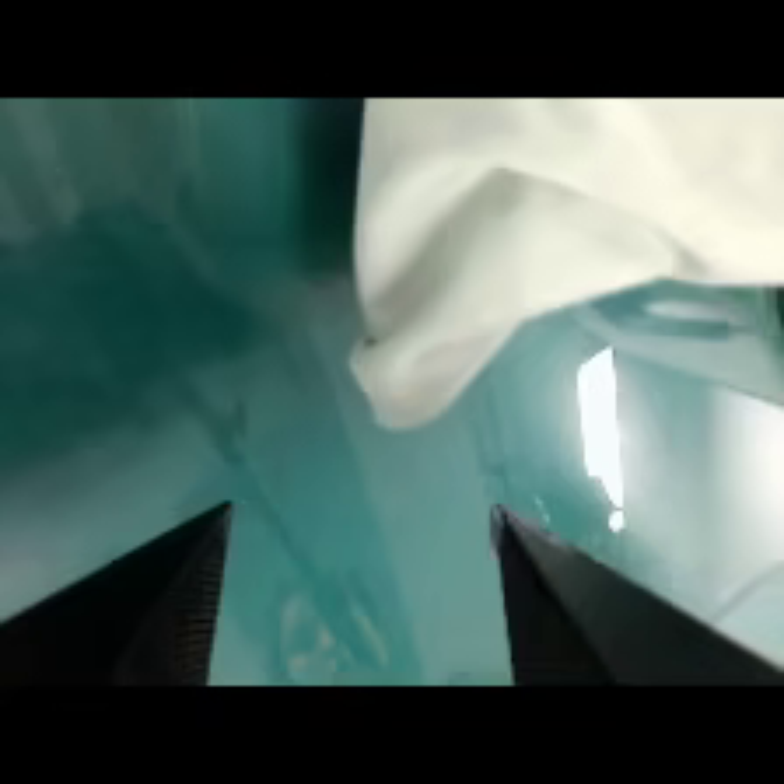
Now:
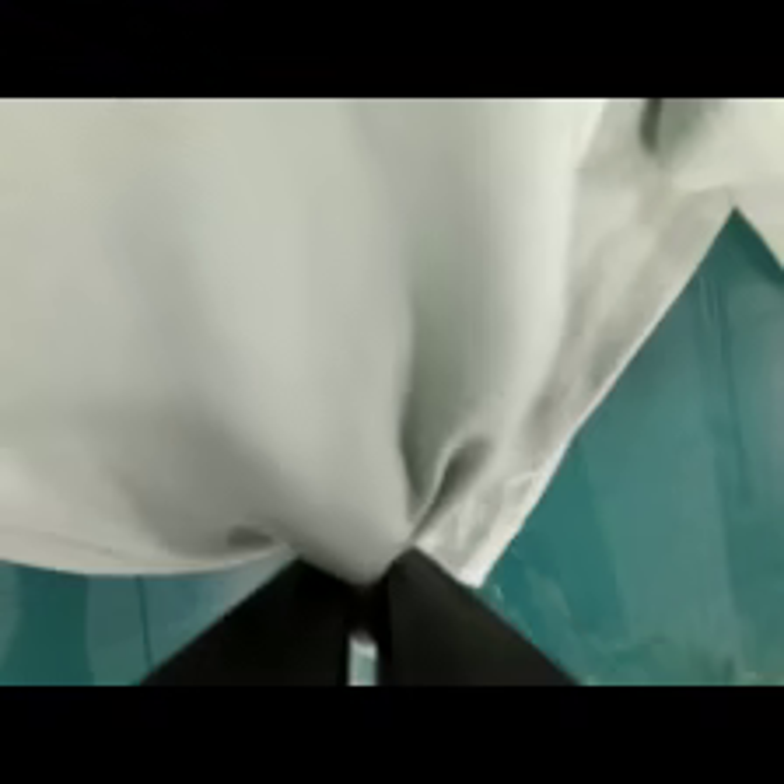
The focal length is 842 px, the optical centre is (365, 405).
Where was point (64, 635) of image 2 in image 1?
out of view
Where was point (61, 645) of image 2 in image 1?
out of view
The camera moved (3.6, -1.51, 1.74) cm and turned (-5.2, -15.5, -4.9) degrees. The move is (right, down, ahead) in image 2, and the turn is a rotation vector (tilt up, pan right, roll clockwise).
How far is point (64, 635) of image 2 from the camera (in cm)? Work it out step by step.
Same point in image 1: out of view, so can't triangulate
Estimated depth ≈ 22.7 cm
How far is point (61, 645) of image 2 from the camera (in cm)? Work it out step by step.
Same point in image 1: out of view, so can't triangulate
Estimated depth ≈ 22.8 cm
